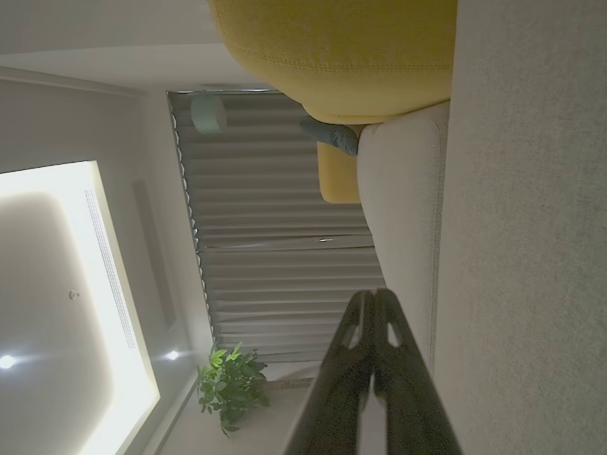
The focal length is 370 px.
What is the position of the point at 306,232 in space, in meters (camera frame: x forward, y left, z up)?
(4.023, -0.038, -0.060)

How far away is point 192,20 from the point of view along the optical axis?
1799 millimetres

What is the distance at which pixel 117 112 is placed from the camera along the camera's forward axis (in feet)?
11.694

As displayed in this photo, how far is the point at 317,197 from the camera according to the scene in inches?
154.31

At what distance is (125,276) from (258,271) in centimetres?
130.3

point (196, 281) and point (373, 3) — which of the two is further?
point (196, 281)

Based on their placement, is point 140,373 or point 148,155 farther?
point 148,155

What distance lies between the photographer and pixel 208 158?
3970mm

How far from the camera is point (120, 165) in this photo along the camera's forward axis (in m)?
3.572

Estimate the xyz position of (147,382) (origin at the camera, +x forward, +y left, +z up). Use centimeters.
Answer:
(349.2, 142.3, -143.1)

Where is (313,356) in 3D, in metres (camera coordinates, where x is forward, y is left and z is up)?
(4.304, -0.105, -1.549)

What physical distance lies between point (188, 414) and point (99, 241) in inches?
72.41

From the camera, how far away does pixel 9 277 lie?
241.3 centimetres

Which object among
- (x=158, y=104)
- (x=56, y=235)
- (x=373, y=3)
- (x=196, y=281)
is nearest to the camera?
(x=373, y=3)

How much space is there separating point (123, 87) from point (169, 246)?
60.30 inches

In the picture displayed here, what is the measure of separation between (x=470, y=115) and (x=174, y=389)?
4.386 meters

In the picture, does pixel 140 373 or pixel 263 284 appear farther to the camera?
pixel 263 284

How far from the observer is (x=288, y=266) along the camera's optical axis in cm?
412.6

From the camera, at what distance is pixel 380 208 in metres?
1.155

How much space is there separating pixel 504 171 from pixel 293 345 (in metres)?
4.384

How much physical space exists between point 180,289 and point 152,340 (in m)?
0.651

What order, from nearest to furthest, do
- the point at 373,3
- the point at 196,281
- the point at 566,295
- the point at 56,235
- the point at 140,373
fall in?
the point at 566,295 < the point at 373,3 < the point at 56,235 < the point at 140,373 < the point at 196,281

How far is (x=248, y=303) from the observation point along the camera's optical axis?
14.055ft
